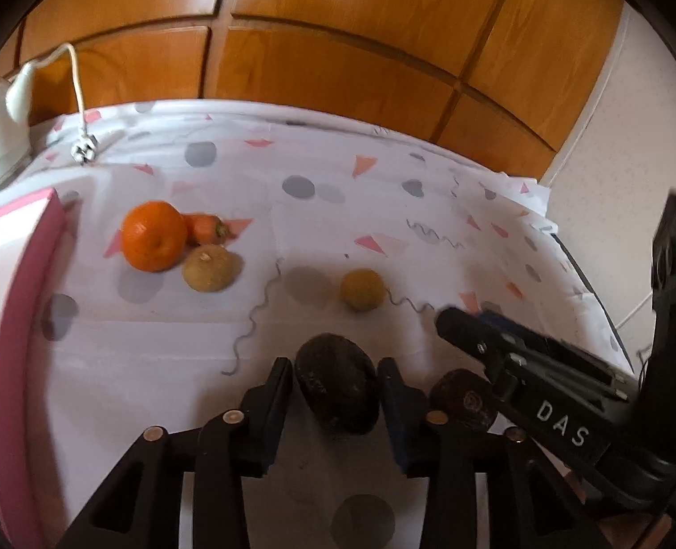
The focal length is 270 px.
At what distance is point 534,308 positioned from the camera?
0.237m

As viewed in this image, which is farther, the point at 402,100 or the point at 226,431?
the point at 402,100

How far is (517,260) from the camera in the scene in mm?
299

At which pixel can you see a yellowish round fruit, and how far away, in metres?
(362, 289), 0.158 metres

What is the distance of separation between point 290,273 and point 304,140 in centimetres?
21.3

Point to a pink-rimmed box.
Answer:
(28,303)

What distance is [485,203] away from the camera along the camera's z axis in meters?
0.339

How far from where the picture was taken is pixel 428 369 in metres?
0.150

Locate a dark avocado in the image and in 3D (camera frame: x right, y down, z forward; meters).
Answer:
(338,385), at (0.000, 0.041, 0.095)

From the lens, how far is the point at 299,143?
243mm

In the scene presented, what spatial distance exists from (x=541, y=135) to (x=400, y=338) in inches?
24.55

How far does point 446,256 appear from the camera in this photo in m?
0.242

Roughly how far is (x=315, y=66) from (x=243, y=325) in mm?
362

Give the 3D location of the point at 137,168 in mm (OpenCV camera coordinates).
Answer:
(-174, -96, 179)

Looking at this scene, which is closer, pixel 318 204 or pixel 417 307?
pixel 417 307

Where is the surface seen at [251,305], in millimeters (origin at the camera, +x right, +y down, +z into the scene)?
(-47, 17, 144)

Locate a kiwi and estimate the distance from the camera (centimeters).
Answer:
(212, 268), 12.9 centimeters

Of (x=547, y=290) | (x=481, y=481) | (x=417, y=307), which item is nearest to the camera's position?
(x=481, y=481)

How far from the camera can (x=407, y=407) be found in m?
0.080

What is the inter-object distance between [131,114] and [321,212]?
0.303m

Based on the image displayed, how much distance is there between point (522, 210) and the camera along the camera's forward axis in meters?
0.381
